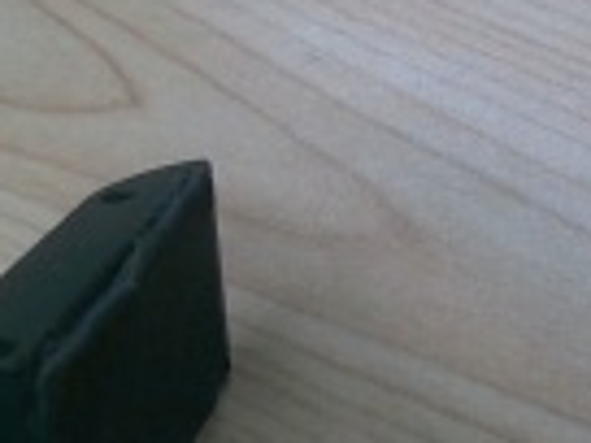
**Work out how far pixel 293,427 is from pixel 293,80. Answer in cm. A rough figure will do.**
4 cm

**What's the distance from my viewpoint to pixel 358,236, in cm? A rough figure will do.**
11 cm

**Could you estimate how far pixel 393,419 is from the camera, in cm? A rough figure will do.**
10 cm

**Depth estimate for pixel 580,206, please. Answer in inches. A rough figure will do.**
4 in

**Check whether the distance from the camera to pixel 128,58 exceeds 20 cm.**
Nope

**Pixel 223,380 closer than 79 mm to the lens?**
Nope

